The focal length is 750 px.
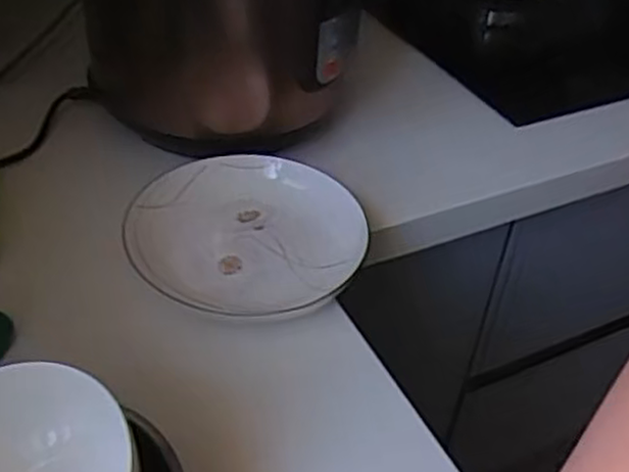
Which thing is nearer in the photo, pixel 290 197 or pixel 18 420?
pixel 18 420

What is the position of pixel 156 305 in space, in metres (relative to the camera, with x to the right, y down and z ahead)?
(-0.121, 0.054, 0.573)

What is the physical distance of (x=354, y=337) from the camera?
1.953 ft

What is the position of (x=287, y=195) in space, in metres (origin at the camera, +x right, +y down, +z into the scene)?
(-0.025, -0.037, 0.686)

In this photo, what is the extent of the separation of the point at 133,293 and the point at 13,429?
0.622ft

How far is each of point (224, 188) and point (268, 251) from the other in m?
0.082

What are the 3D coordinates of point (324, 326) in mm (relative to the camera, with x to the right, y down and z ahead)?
(8, 71, 590)

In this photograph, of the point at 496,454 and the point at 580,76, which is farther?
the point at 496,454

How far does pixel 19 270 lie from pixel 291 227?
0.228 metres

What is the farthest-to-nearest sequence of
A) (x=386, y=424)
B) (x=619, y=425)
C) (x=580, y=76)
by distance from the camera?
(x=580, y=76)
(x=386, y=424)
(x=619, y=425)

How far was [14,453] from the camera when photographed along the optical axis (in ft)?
1.315

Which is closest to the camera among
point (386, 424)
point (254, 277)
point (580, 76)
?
point (386, 424)

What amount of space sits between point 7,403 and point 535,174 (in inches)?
22.89

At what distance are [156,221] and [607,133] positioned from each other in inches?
20.73

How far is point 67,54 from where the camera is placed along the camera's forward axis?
763 millimetres

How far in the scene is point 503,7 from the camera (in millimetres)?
1029

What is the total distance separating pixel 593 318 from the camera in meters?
1.119

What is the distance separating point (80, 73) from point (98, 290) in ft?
0.982

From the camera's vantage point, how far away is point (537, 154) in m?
0.816

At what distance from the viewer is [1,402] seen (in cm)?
39.8

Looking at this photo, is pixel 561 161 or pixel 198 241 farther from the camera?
pixel 561 161

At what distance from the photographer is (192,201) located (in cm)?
67.3

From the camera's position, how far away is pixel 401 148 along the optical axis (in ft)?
2.531
